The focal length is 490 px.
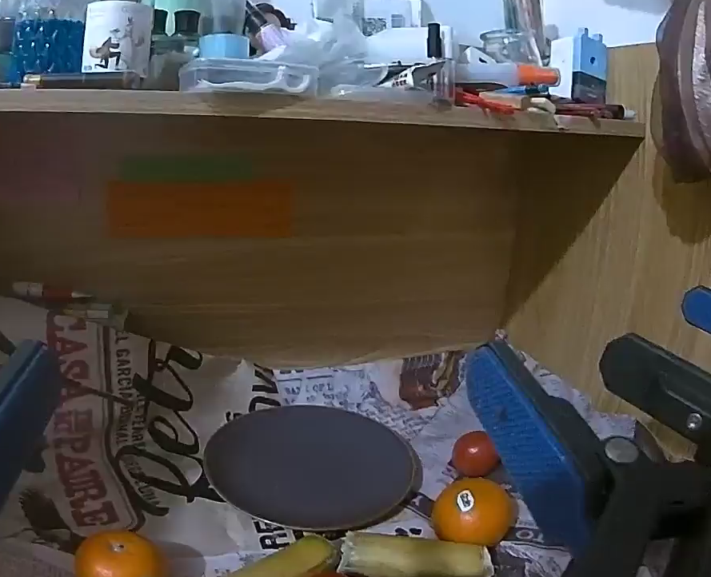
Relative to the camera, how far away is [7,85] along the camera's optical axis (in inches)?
9.73

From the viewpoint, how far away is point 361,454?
0.479 metres

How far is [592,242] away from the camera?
1.700 ft

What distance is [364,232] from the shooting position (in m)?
0.586

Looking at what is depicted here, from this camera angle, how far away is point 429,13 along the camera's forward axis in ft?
1.787

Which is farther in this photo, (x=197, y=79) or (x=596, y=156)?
(x=596, y=156)

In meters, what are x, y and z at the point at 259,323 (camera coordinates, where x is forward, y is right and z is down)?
(0.575, -0.112, 0.042)

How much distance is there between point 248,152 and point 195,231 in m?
0.105

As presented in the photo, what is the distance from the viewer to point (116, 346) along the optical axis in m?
0.411

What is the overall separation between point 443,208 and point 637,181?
0.822 feet

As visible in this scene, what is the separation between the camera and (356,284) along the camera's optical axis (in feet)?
1.979

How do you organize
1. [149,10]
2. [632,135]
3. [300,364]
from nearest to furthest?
[149,10], [632,135], [300,364]

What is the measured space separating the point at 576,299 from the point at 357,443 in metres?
0.299

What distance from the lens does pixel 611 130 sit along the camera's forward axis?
40.6 centimetres

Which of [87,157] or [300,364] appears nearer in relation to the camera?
[87,157]

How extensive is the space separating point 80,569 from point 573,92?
0.599 meters

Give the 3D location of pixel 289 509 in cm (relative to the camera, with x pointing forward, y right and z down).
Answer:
(39.2, -4.8, 19.3)

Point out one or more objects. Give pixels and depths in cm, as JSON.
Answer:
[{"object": "dark round plate", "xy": [309, 468], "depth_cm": 45.4}, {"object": "wooden shelf", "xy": [233, 105], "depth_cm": 28.6}]
